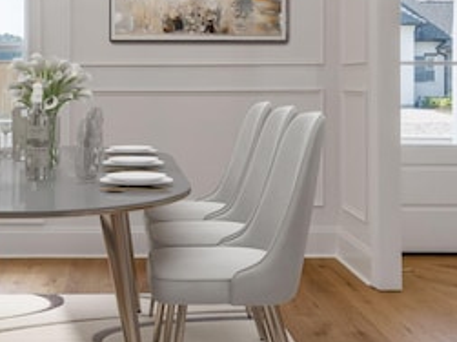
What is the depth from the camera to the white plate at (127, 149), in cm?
382.6
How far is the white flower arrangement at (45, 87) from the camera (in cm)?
312.9
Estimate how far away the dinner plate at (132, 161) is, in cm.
326.4
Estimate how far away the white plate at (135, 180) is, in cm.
266.8
